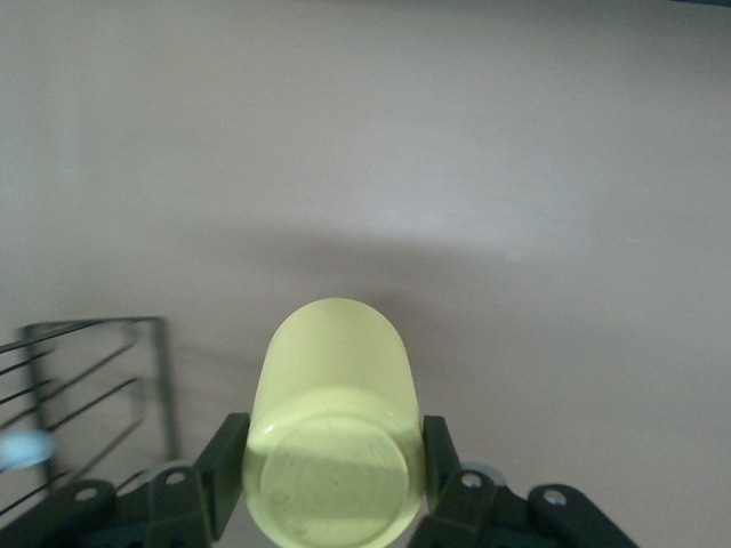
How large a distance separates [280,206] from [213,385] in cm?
17.3

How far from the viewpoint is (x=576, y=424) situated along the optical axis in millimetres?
373

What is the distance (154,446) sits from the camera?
16.11 inches

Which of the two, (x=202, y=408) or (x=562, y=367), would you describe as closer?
(x=562, y=367)

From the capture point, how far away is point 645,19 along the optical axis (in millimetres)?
336

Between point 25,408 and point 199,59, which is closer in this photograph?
point 199,59

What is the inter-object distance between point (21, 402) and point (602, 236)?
54.2cm

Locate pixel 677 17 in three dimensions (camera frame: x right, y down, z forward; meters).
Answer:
(0.236, -0.197, 0.334)

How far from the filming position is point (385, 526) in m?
0.141

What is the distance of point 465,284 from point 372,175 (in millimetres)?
120

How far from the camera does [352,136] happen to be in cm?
36.6

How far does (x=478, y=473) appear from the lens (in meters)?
0.115

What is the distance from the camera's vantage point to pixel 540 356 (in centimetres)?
37.0

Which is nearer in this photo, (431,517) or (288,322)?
(431,517)

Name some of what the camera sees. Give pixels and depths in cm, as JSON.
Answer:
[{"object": "holder", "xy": [103, 389], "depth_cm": 40.8}, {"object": "cup", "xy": [330, 389], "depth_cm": 14.4}]

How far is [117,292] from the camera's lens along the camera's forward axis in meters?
0.397

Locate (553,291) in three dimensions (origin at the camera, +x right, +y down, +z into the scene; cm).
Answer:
(15.3, 1.3, 36.4)

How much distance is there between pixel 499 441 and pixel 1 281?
0.474 metres
